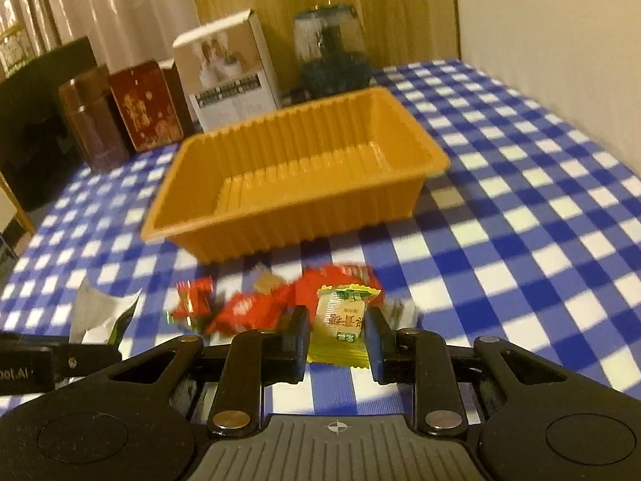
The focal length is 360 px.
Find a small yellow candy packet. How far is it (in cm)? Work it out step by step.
Pixel: (340, 319)
Edges: (337, 366), (349, 284)
Apparent size = √((349 − 337)² + (366 − 284)²) = 83 px
Actual size ≈ 3.4 cm
Depth = focal length × actual size / apparent size = 360 × 3.4 / 83 = 14.7 cm
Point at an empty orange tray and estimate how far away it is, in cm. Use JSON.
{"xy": [289, 228], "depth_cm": 31.5}
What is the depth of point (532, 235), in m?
0.285
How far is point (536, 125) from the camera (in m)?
0.427
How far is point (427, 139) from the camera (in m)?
0.313
